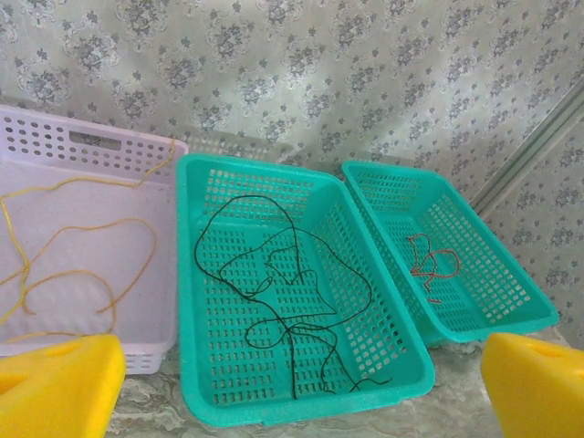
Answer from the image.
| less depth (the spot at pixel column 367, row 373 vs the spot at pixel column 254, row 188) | the spot at pixel column 367, row 373 |
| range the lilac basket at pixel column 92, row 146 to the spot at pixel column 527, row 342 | 23 inches |
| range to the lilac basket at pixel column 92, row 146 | 20 inches |
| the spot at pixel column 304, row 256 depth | 23 inches |
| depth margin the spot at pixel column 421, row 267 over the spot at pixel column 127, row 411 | 12 inches |
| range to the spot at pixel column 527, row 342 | 3 inches |
